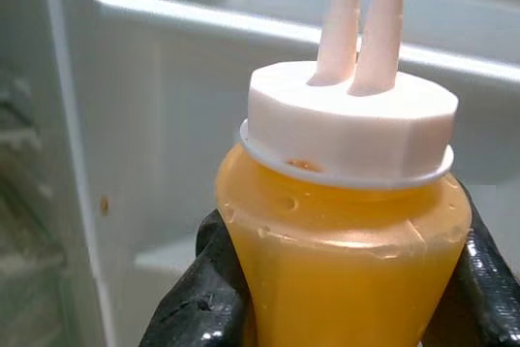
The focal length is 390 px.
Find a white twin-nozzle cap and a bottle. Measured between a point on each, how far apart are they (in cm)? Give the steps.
White twin-nozzle cap: at (336, 120), depth: about 5.5 cm
Bottle: at (345, 210), depth: about 5.8 cm
Offset across the image: about 1.3 cm
Depth offset = 5.8 - 5.5 = 0.3 cm
Total distance = sqrt(offset across the image^2 + depth offset^2) = sqrt(1.3^2 + 0.3^2) = 1.3 cm
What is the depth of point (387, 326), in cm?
6.4
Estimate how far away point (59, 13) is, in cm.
21.7
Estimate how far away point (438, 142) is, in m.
0.062
